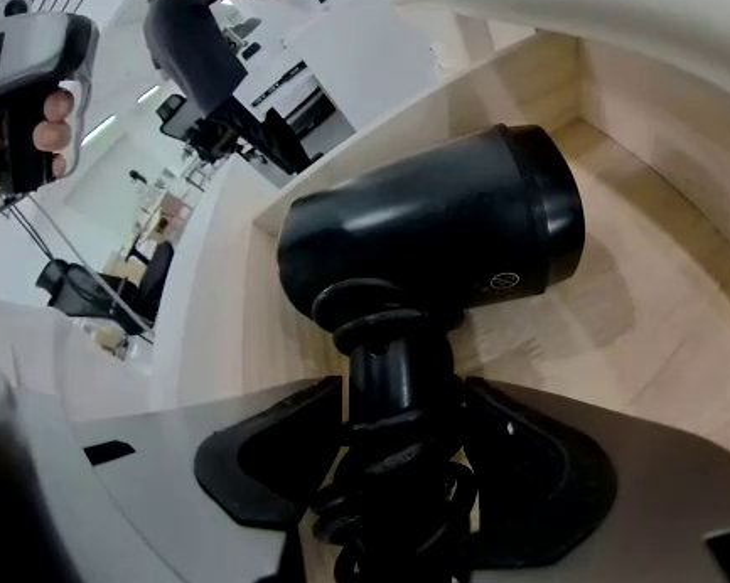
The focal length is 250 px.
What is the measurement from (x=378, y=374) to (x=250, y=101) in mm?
997

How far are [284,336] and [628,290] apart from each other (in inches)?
7.24

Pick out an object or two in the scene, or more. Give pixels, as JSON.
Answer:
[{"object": "bunched cord", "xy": [381, 570]}]

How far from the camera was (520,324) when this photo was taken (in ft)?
0.40

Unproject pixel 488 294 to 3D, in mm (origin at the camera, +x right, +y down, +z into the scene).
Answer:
(44, 2, 85)

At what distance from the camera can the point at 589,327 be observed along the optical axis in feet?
0.33

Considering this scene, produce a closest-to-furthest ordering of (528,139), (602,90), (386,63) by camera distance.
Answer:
1. (528,139)
2. (602,90)
3. (386,63)

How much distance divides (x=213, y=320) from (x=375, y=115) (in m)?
1.05

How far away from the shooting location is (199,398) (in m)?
0.09

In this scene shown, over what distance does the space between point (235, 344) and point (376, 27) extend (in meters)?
1.00

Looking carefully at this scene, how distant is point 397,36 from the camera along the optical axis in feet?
1.99

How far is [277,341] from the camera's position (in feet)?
0.43

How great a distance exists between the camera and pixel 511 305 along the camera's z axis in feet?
0.42

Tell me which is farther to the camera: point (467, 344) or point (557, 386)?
point (467, 344)

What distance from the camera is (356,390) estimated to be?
9.5 centimetres

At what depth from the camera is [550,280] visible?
76 mm

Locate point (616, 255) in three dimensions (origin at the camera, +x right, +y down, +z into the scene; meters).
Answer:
(0.135, -0.015, 0.099)

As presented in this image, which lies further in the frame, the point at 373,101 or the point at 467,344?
the point at 373,101
